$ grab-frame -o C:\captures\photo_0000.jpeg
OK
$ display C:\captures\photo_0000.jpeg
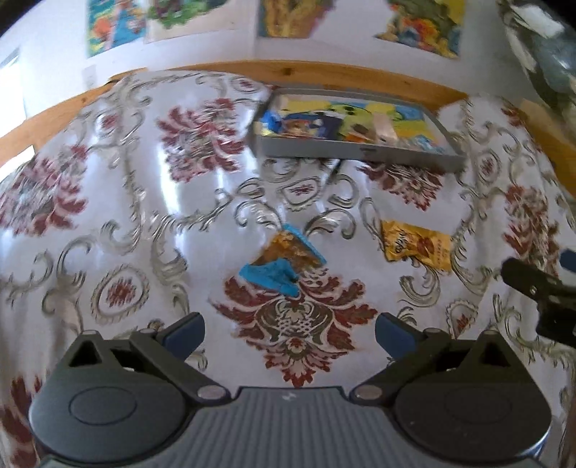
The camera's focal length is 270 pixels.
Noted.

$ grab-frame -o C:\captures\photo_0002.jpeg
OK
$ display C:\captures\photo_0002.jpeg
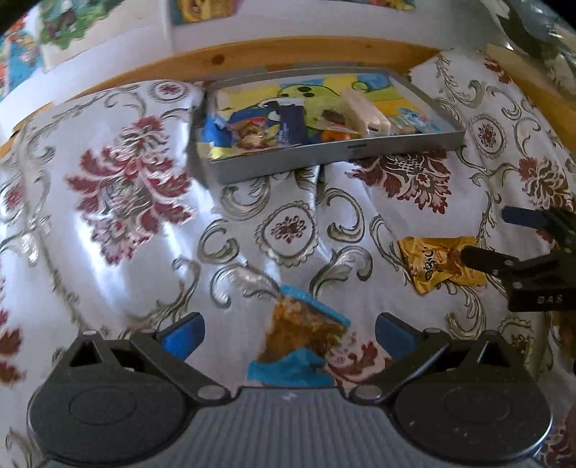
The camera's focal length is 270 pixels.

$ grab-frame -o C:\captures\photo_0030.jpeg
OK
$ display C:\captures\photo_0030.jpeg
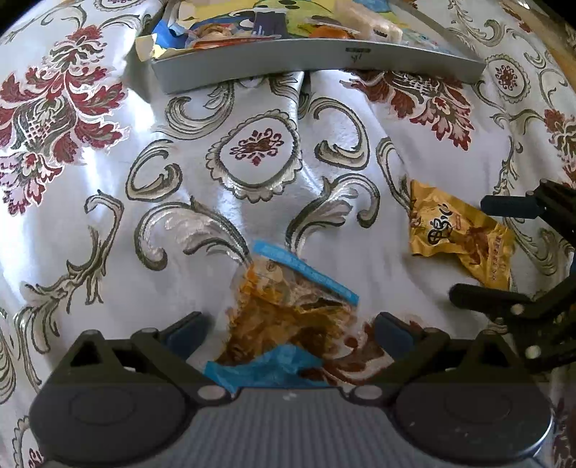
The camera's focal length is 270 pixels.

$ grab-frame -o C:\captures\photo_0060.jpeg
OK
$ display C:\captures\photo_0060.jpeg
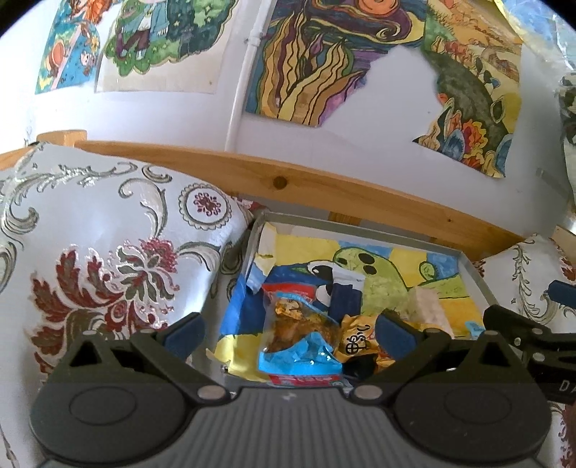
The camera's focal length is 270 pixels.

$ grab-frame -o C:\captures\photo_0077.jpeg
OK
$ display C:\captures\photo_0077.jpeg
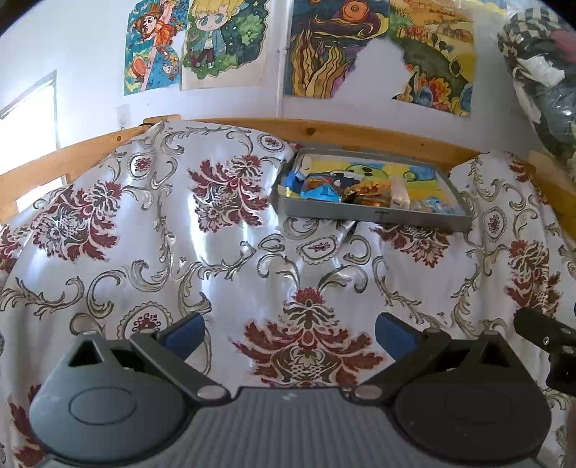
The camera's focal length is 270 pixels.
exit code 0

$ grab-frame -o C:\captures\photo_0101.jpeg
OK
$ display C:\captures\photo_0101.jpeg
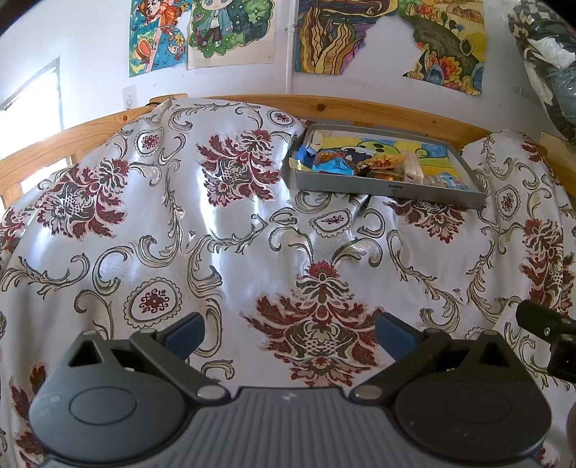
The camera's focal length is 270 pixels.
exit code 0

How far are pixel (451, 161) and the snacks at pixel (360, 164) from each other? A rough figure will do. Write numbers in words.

Twenty-seven centimetres.

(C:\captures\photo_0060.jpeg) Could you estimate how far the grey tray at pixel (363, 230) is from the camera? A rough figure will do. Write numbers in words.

Forty centimetres.

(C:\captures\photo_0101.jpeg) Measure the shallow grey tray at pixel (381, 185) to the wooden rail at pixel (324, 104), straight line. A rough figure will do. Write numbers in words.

Thirty centimetres.

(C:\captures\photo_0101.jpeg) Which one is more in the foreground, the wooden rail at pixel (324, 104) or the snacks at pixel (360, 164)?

The snacks.

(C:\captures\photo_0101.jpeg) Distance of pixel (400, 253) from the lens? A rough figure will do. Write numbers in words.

Thirty-six centimetres.

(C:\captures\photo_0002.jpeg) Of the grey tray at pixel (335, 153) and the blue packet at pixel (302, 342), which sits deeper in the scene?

The grey tray.

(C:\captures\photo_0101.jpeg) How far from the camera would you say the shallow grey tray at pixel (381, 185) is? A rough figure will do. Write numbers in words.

Forty-two centimetres.

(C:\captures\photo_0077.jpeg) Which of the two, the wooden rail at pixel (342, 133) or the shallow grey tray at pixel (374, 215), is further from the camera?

The wooden rail.

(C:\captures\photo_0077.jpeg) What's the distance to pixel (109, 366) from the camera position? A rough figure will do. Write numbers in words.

Six centimetres.

